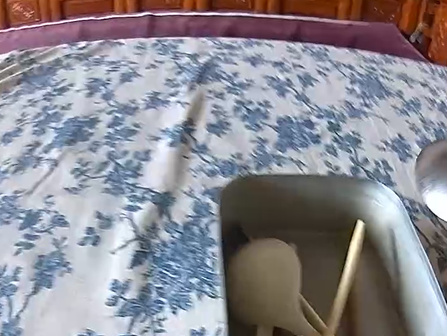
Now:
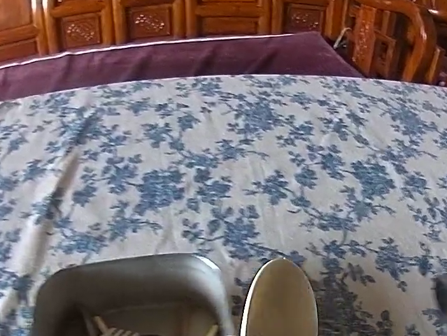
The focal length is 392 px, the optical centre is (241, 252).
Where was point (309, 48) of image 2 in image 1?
[387, 37]
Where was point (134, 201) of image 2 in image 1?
[272, 139]
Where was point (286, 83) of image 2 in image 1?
[387, 62]
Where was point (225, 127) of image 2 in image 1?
[343, 90]
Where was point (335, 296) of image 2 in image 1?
out of view
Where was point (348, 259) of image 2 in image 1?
out of view
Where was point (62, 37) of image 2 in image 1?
out of view
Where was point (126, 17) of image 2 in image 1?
out of view
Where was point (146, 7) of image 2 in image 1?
out of view
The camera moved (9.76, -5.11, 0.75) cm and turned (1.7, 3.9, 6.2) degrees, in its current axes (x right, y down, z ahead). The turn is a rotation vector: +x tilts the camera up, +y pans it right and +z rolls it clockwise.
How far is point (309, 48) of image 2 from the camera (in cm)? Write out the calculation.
In image 1: (387, 37)
Lens distortion: too large to triangulate
Depth ≈ 99.9 cm
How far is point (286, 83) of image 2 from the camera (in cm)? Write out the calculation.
In image 1: (387, 62)
Lens distortion: too large to triangulate
Depth ≈ 57.3 cm
